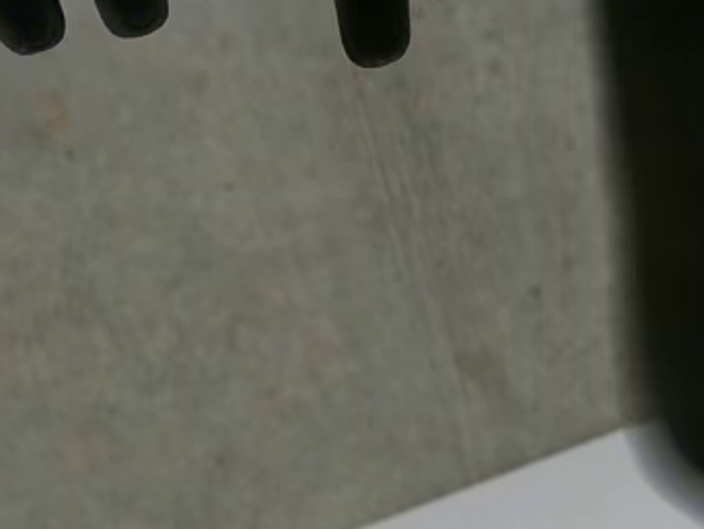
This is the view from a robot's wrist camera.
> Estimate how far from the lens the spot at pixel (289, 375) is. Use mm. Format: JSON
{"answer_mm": 685}
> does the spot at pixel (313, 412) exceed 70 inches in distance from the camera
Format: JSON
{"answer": false}
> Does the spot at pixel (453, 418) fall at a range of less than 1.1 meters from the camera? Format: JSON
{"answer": true}
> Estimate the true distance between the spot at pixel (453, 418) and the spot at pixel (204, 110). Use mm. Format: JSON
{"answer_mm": 342}
